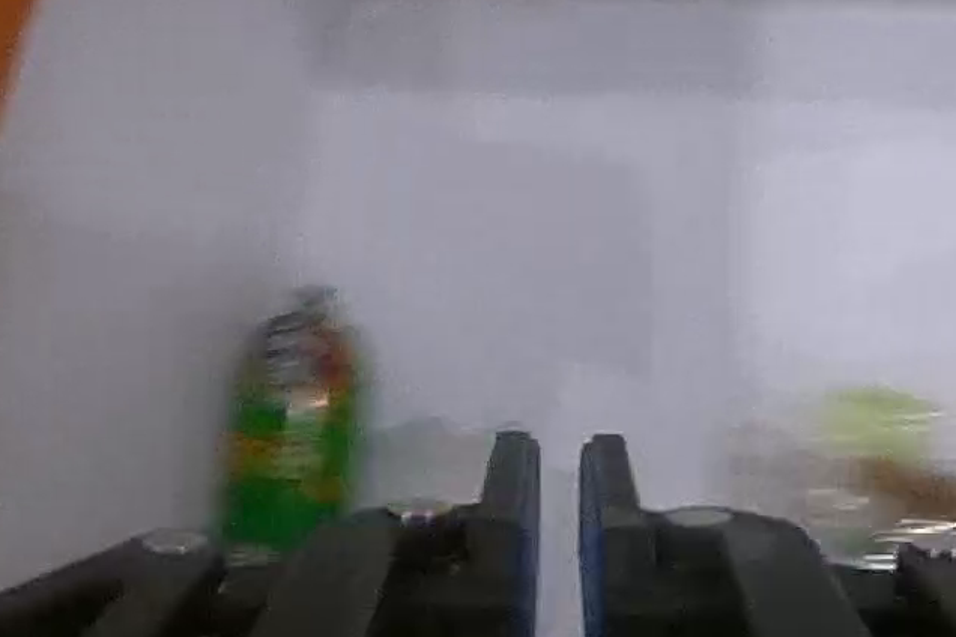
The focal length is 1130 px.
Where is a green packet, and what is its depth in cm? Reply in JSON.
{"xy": [296, 415], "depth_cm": 18.2}
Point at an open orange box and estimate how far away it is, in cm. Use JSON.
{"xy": [11, 24], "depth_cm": 12.2}
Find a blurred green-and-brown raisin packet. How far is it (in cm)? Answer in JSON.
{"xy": [898, 460], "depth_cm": 18.6}
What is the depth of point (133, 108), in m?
0.153
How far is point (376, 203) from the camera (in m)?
0.218
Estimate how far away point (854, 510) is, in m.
0.184
